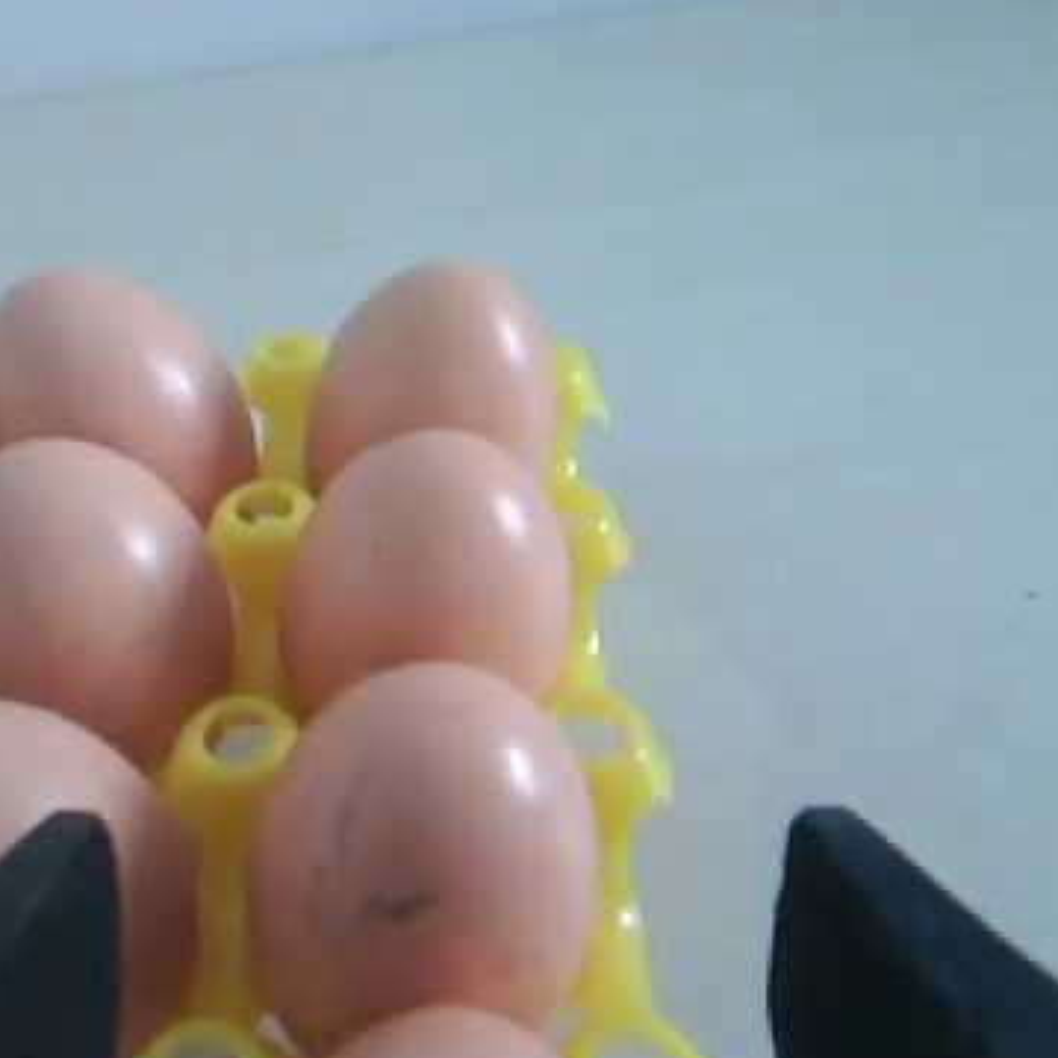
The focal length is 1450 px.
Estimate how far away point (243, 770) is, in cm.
19.5
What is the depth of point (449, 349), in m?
0.240
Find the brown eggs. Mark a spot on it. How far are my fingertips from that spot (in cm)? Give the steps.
Where the fingertips would meet: at (452, 908), depth ≈ 12.0 cm
Brown eggs: at (419, 853), depth ≈ 16.3 cm
Forward = object depth − fingertip depth = 16.3 − 12.0 = 4.3 cm
Right of the fingertips ≈ -0.4 cm
Down from the fingertips ≈ 0.5 cm
Distance = √(forward² + right² + down²) = √(4.3² + (-0.4)² + 0.5²) = 4.3 cm
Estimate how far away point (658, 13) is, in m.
0.511
